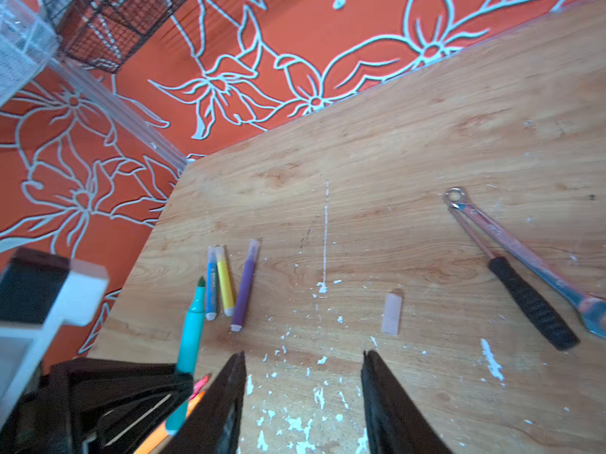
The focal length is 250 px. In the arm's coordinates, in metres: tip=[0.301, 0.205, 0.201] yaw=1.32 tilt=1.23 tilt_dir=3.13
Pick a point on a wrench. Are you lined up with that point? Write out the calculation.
Wrench: pixel (539, 267)
Where the gripper would land if lowered vertically: (421, 407)
Gap right in the image ≈ 0.123 m
Gap up in the image ≈ 0.084 m
Image right, in the arm's axes = (cos(yaw), sin(yaw)) = (cos(1.32), sin(1.32)) = (0.248, 0.969)
Image up, in the arm's axes = (-sin(yaw), cos(yaw)) = (-0.969, 0.248)
Move = gap right × image right + gap up × image up = 0.123 × (0.248, 0.969) + 0.084 × (-0.969, 0.248) = (-0.051, 0.140) m
New position = tip + move = (0.301, 0.205) + (-0.051, 0.140) = (0.250, 0.345) m
Distance to move = √((-0.051)² + 0.140²) = 0.149 m
Lined up (within 0.02 m)? 0.149 ≥ 0.02, so no
